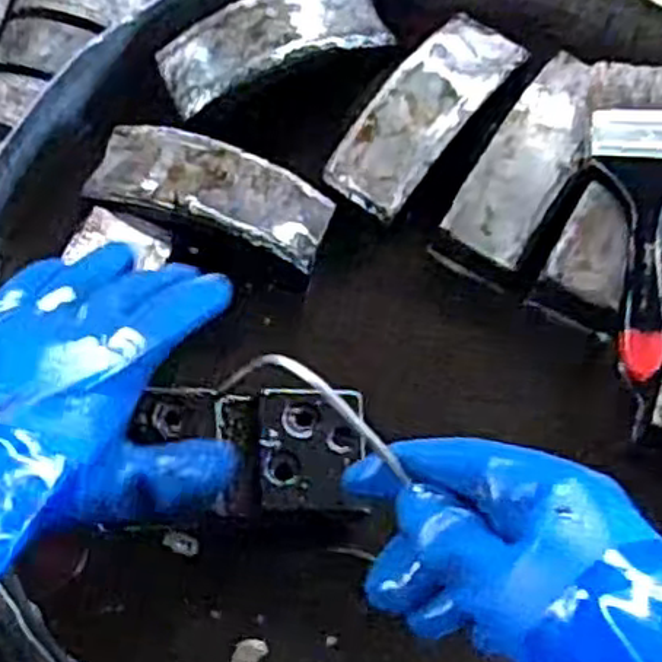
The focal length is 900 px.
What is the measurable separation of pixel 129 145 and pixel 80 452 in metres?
0.284

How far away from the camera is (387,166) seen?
0.607m

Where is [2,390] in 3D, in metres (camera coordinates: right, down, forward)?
(-0.148, 0.027, 0.388)

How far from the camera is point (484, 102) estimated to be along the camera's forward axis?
61.1cm

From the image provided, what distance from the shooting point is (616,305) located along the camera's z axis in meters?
0.573

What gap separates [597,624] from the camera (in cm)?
31.7

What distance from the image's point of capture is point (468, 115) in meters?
0.607

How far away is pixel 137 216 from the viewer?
571 millimetres

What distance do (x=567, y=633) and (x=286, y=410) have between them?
0.240 m

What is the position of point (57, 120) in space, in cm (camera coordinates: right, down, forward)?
(-18.8, -14.2, 61.4)

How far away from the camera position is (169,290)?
17.98 inches

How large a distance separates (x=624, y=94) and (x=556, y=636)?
380mm

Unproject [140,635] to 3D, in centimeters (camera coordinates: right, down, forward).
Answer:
(-11.5, 18.4, 51.7)

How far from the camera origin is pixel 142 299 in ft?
1.447

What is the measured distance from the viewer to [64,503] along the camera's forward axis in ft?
1.219
